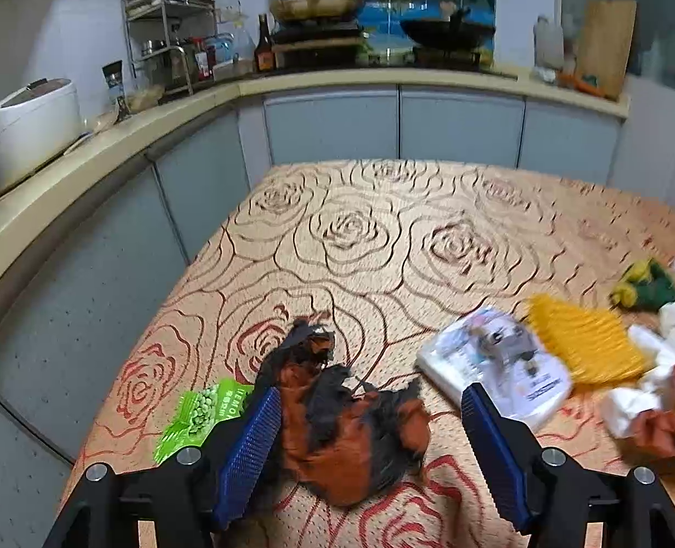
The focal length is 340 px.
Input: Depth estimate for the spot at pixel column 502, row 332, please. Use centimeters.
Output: 15.1 cm.
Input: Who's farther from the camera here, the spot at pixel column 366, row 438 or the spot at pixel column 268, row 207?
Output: The spot at pixel column 268, row 207.
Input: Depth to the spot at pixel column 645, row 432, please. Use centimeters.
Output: 10.3 cm.
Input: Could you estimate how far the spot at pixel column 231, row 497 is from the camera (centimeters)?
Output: 6.6 cm.
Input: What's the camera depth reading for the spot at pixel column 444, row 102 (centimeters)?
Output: 81.0 cm.
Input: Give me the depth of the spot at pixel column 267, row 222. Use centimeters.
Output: 34.2 cm.
